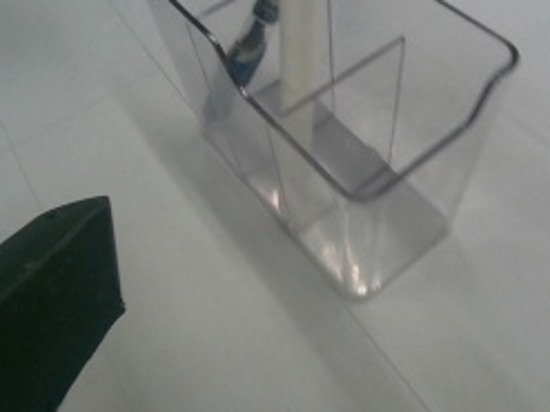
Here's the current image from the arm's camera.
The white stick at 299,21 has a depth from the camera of 165 mm.
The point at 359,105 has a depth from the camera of 174 mm.
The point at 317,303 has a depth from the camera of 203 mm.
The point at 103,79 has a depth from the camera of 289 mm.
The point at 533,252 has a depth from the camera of 200 mm.
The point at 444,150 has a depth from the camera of 132 mm.
